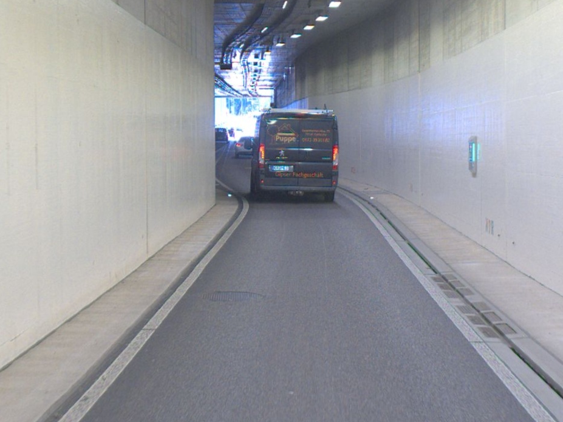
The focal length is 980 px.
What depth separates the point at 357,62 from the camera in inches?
1315

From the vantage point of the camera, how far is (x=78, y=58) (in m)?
9.19

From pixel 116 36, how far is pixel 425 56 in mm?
12225

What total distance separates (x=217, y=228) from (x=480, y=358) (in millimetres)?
10798

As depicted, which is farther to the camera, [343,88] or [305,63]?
[305,63]

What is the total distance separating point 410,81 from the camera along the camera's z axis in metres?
24.7

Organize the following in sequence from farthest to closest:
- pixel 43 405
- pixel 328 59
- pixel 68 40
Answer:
pixel 328 59 > pixel 68 40 > pixel 43 405

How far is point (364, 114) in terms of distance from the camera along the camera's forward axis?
32.5 metres

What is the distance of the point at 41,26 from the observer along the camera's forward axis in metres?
7.91

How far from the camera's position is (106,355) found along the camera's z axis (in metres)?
7.55

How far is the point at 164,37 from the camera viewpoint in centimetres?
1467

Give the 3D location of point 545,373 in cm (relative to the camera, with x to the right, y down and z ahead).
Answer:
(193, 113, 714)

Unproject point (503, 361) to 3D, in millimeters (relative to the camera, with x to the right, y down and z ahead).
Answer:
(1695, 1092, 7466)

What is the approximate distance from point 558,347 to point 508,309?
181 cm

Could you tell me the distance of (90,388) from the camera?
665 centimetres

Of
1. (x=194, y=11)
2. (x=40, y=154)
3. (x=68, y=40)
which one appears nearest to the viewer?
(x=40, y=154)

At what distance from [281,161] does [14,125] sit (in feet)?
54.3

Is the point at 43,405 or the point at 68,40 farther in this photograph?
the point at 68,40

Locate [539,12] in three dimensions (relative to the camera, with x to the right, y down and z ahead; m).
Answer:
(3.02, -2.22, 11.27)

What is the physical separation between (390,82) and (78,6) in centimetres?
1950

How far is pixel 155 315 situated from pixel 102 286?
3.94 feet

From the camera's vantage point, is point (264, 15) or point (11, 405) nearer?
point (11, 405)

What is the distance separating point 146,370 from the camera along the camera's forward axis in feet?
23.3
